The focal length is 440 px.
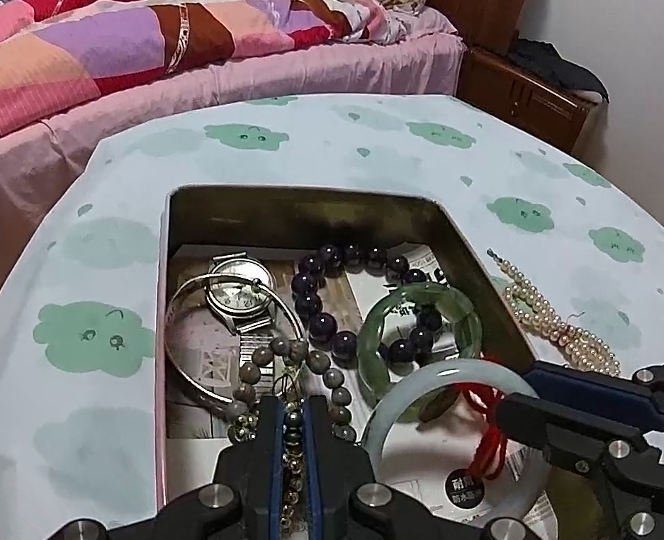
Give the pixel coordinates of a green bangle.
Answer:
[425, 297]

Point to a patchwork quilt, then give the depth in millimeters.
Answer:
[142,42], 726 millimeters

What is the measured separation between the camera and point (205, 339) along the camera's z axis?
7.55 inches

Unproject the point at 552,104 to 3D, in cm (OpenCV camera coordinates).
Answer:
(81.2, -60.5, 136.4)

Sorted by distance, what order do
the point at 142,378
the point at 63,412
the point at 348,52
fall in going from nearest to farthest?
the point at 63,412 → the point at 142,378 → the point at 348,52

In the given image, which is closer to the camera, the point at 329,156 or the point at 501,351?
the point at 501,351

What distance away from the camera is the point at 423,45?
1376mm

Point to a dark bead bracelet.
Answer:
(313, 305)

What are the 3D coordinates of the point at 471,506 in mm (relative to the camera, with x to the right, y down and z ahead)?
(61, 97, 156)

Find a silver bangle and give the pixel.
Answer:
(184,361)

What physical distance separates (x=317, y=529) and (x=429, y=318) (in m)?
0.158

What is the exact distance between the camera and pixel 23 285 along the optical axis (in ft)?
0.674

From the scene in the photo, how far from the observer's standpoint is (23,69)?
1.858 feet

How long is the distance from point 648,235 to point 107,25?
0.948 m

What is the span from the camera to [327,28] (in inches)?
44.45

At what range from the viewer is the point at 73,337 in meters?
0.172

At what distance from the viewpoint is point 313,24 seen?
3.630 feet

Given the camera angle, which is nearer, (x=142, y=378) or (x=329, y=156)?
(x=142, y=378)

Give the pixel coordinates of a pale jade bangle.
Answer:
(397, 411)

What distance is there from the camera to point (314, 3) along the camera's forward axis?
1.169 meters

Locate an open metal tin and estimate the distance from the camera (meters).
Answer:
[468, 262], 0.216 meters

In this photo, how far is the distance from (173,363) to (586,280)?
293 mm

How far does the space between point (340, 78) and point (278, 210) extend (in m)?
0.992
